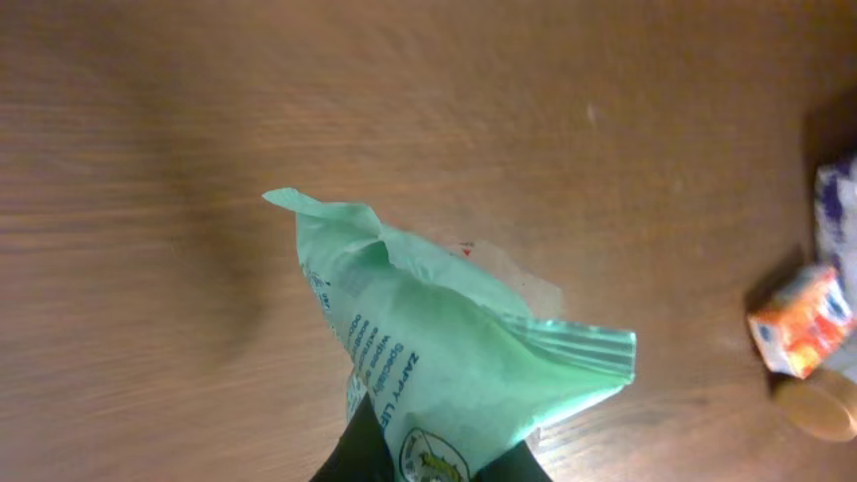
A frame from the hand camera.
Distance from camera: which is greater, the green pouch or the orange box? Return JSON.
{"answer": "orange box"}

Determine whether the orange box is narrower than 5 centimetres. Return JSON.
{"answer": false}

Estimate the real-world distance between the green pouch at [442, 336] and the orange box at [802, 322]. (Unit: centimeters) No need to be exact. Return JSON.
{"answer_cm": 36}

